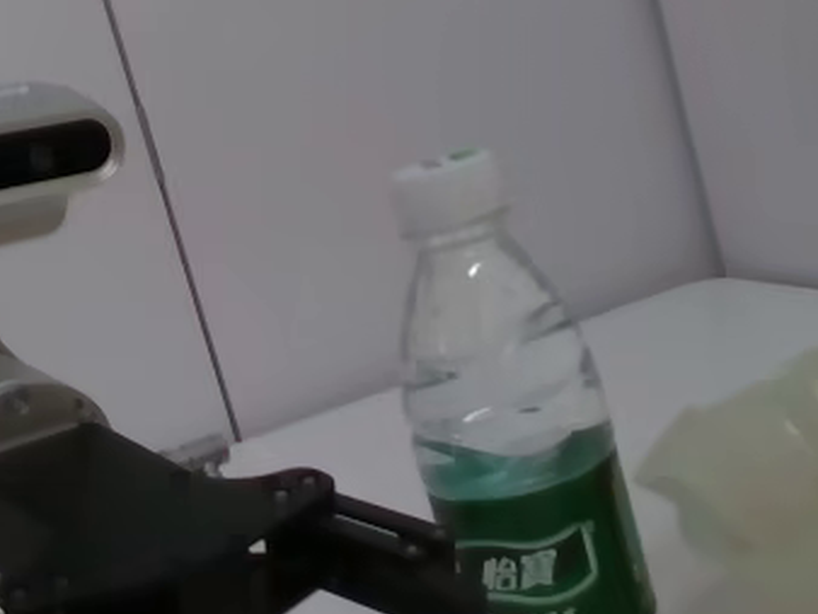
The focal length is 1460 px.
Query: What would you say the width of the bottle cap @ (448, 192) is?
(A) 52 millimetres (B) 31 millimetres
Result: (B)
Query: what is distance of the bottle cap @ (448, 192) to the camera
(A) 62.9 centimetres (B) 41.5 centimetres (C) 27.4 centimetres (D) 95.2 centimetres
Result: (B)
